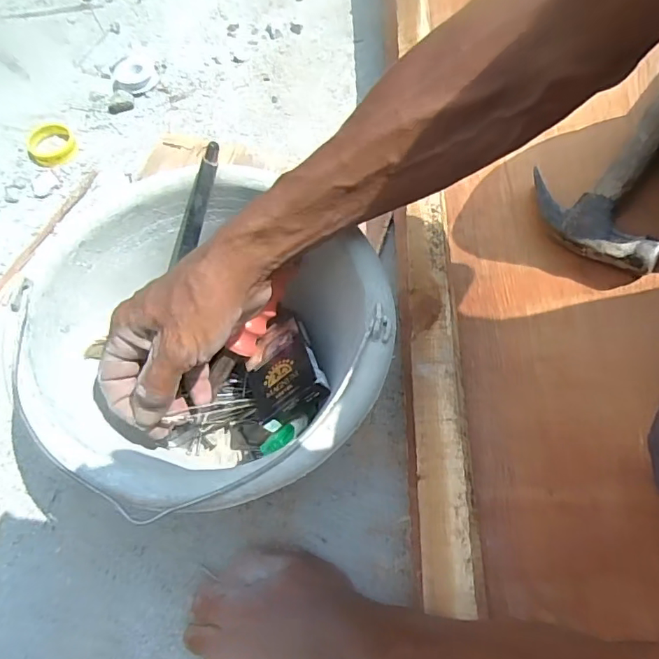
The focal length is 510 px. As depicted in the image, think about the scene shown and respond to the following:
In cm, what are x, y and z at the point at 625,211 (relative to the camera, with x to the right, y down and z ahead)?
(25.7, -10.3, 44.2)

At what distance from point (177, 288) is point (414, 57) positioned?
200 millimetres

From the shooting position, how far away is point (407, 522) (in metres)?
0.451

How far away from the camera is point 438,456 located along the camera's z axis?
39.4 cm

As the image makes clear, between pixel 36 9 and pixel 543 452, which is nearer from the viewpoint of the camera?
pixel 543 452

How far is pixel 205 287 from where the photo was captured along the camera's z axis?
328 millimetres

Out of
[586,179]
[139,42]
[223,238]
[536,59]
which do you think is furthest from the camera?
[139,42]

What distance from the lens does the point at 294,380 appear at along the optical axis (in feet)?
1.351

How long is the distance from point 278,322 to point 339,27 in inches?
20.16

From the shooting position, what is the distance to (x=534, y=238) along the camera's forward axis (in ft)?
1.584

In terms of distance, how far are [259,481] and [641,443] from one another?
0.292m

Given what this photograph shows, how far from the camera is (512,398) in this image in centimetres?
43.6

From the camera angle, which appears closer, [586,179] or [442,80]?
[442,80]

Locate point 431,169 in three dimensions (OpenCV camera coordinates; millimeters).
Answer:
(64, -100, 317)

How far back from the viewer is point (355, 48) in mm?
702

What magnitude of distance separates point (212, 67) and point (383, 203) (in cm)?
50.0

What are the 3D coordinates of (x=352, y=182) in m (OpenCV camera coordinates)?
(0.014, -0.091, 0.314)

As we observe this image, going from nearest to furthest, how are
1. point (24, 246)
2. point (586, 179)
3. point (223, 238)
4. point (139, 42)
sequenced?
point (223, 238)
point (586, 179)
point (24, 246)
point (139, 42)

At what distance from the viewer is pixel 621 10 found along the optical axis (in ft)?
0.822

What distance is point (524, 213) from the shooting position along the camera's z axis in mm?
495

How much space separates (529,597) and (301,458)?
0.740 ft

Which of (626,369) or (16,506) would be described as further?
(16,506)

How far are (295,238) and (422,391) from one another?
0.169 metres
